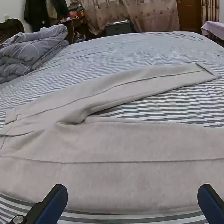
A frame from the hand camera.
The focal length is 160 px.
Query: What's the depth of the folded grey-blue quilt at pixel (26, 51) in this frame, in cm? Round it.
Result: 97 cm
Query: Depth estimate for the surface at (189, 24), please. In cm, please. Round it.
Result: 281 cm
Query: How much distance separates the camera from the surface at (206, 153), in cm? Round it.
Result: 27 cm
Query: Pick the farther one: the surface at (203, 32) or the surface at (22, 113).
Result: the surface at (203, 32)
